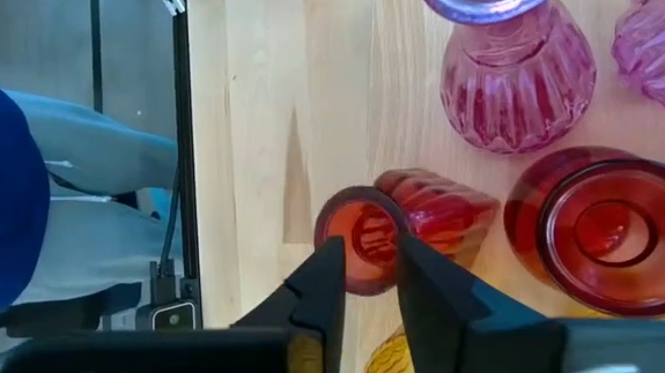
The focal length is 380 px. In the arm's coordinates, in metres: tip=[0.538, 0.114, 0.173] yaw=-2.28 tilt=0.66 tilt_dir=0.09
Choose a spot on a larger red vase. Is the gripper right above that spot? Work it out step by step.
Larger red vase: pixel (607, 231)
Where the gripper would land: (385, 247)
Gap right in the image ≈ 0.061 m
Gap up in the image ≈ 0.006 m
Image right, in the arm's axes = (cos(yaw), sin(yaw)) = (cos(-2.28), sin(-2.28)) = (-0.651, -0.759)
Image up, in the arm's axes = (-sin(yaw), cos(yaw)) = (0.759, -0.651)
Move = gap right × image right + gap up × image up = 0.061 × (-0.651, -0.759) + 0.006 × (0.759, -0.651) = (-0.035, -0.050) m
New position = tip + move = (0.538, 0.114) + (-0.035, -0.050) = (0.503, 0.064) m
Distance to move = √((-0.035)² + (-0.050)²) = 0.061 m
Lined up (within 0.02 m)? 0.061 ≥ 0.02, so no
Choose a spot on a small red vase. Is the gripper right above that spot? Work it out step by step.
Small red vase: pixel (403, 223)
Where the gripper would land: (385, 247)
Gap right in the image ≈ 0.005 m
Gap up in the image ≈ 0.008 m
Image right, in the arm's axes = (cos(yaw), sin(yaw)) = (cos(-2.28), sin(-2.28)) = (-0.651, -0.759)
Image up, in the arm's axes = (-sin(yaw), cos(yaw)) = (0.759, -0.651)
Move = gap right × image right + gap up × image up = 0.005 × (-0.651, -0.759) + 0.008 × (0.759, -0.651) = (0.003, -0.009) m
New position = tip + move = (0.538, 0.114) + (0.003, -0.009) = (0.541, 0.105) m
Distance to move = √(0.003² + (-0.009)²) = 0.009 m
Lined up (within 0.02 m)? 0.009 < 0.02, so yes
